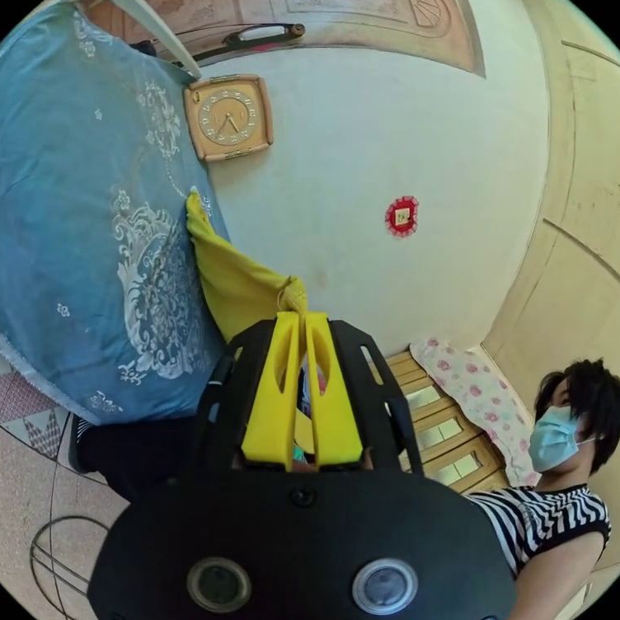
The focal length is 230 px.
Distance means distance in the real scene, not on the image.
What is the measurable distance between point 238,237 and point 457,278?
2222 mm

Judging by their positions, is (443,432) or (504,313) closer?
(443,432)

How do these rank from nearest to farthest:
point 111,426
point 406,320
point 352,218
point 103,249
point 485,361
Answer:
point 103,249 → point 111,426 → point 352,218 → point 406,320 → point 485,361

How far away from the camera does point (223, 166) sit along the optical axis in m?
1.186

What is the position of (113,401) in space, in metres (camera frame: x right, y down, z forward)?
(-0.482, 0.218, 0.412)

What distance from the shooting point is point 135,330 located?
0.378m

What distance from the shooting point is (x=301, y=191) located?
55.40 inches

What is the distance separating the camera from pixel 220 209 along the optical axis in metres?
1.310

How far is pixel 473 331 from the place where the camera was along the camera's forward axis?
3.071 metres

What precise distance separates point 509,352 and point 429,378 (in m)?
1.742

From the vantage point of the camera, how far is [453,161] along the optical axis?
141.7 cm

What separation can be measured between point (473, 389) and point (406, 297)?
1.400 meters

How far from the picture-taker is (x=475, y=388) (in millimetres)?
2213

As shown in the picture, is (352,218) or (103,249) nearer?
(103,249)

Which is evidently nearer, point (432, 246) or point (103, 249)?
point (103, 249)

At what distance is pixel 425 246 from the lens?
1.885m

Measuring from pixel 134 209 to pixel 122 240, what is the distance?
0.363ft

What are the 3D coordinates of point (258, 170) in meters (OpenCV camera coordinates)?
(-0.309, -0.861, 1.260)

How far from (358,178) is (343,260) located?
0.646 m

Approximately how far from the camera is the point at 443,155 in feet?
4.532

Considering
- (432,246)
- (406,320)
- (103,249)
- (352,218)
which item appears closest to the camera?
(103,249)

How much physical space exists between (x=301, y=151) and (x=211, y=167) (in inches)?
21.74

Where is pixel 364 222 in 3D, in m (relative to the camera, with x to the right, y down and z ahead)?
(0.404, -0.656, 1.639)
